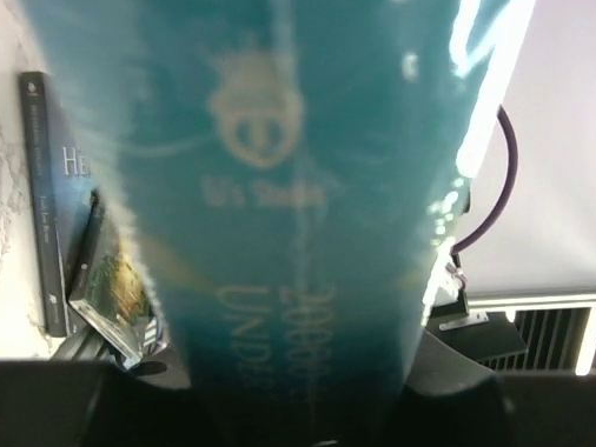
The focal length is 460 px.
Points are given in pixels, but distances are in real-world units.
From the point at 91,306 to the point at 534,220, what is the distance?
0.805 metres

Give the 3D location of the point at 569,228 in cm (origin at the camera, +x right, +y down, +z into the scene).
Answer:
(53.9, 1.1, 89.3)

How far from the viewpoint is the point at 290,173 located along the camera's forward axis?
0.055 m

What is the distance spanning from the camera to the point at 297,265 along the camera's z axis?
64mm

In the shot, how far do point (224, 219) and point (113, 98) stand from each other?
19 mm

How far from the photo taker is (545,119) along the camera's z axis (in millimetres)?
803

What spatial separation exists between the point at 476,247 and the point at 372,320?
905 millimetres

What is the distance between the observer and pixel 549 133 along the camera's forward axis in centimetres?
81.4

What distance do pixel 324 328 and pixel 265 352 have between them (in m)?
0.011

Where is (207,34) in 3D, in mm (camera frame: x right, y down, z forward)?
(-9, -19, 46)

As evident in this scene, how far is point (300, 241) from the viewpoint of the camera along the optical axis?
61 millimetres

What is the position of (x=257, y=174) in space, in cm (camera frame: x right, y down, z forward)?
(-0.5, -0.6, 5.5)

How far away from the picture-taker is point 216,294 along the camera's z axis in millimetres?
68

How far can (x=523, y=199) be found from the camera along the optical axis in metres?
0.867

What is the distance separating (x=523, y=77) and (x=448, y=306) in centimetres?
45.1

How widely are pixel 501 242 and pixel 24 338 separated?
0.821 meters

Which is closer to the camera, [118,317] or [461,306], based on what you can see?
[118,317]

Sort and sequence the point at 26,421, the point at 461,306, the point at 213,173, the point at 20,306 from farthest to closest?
the point at 461,306 → the point at 20,306 → the point at 213,173 → the point at 26,421

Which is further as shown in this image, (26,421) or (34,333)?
(34,333)

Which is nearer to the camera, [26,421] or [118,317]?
[26,421]

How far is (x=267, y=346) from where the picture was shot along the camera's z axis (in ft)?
0.242

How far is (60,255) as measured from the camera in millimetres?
390

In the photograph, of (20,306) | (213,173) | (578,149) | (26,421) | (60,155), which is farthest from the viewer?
(578,149)
